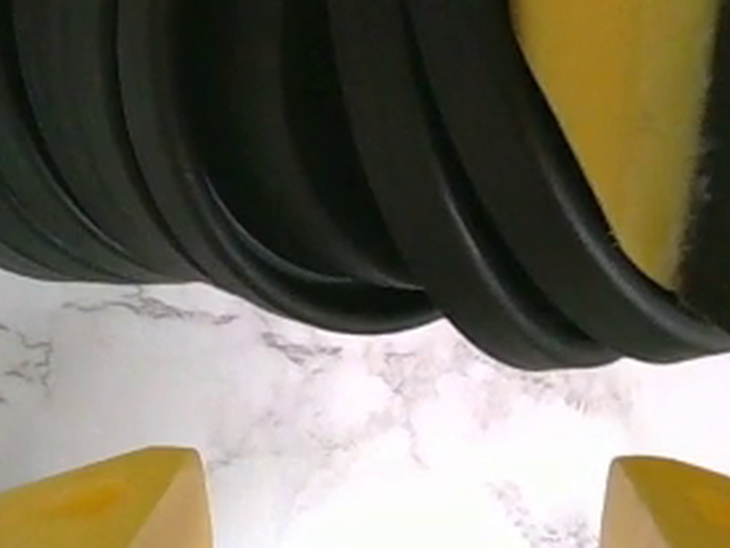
What's the depth of pixel (x=386, y=259) in this frame? 12.7 centimetres
What's the depth of pixel (x=254, y=512) in this frame? 25.3 centimetres
What's the depth of pixel (x=649, y=32) in this frame? 7.2 centimetres
What's the depth of pixel (x=191, y=338) in this frame? 23.6 centimetres
